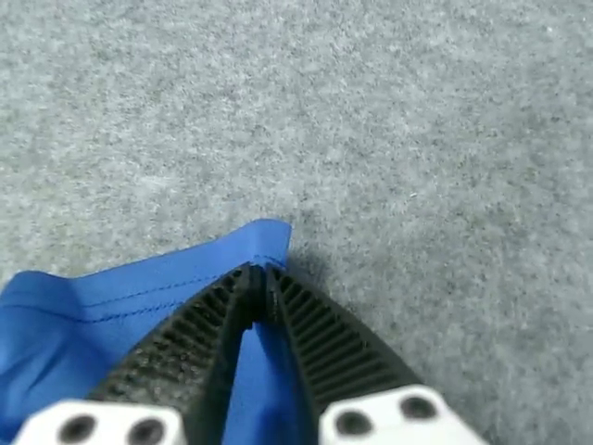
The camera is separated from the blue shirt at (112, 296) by 0.139 m.
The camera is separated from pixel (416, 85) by 0.167 m.
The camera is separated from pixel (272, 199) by 0.154 m.
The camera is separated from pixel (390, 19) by 0.179 m.
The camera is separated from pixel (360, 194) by 0.153 m.
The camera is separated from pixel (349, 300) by 0.141 m.
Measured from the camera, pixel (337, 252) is 0.146 m away.
